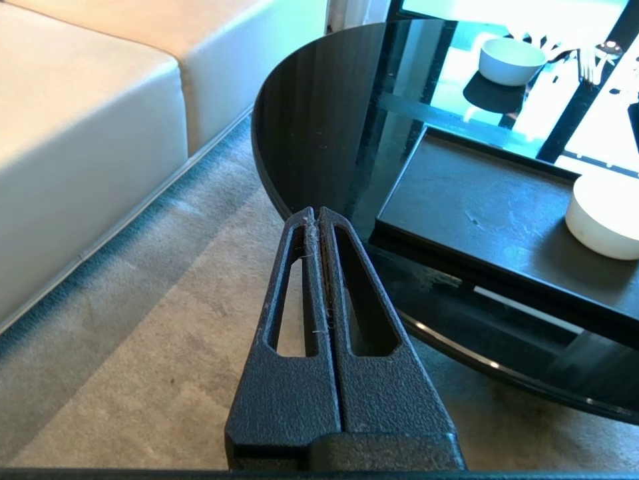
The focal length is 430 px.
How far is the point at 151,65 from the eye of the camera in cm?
85.3

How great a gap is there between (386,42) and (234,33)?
372mm

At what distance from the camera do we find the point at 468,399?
88.0 centimetres

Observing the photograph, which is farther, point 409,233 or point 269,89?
point 269,89

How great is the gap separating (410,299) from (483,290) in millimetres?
87

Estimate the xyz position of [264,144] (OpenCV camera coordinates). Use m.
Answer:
(-0.081, -0.139, 0.637)

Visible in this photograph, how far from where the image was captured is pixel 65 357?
824 mm

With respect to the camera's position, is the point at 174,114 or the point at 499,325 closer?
the point at 499,325

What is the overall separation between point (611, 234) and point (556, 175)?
0.16 metres

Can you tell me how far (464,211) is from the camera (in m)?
0.58

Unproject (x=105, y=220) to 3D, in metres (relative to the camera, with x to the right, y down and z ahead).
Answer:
(-0.437, -0.040, 0.855)

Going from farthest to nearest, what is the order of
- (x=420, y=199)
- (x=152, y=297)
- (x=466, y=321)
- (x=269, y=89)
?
(x=152, y=297), (x=269, y=89), (x=420, y=199), (x=466, y=321)

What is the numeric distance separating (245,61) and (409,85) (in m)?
0.52

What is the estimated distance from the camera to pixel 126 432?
74.2 cm

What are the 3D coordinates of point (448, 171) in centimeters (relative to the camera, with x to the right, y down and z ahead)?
(18.0, -9.5, 63.3)

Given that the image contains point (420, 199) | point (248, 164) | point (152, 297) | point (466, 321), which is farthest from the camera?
point (248, 164)

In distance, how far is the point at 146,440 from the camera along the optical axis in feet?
2.42

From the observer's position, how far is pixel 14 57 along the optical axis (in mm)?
779

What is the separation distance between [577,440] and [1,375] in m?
1.10

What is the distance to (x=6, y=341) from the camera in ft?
2.72

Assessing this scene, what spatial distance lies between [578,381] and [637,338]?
9.8 cm

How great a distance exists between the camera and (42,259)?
2.394 ft

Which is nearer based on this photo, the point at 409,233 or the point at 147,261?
the point at 409,233
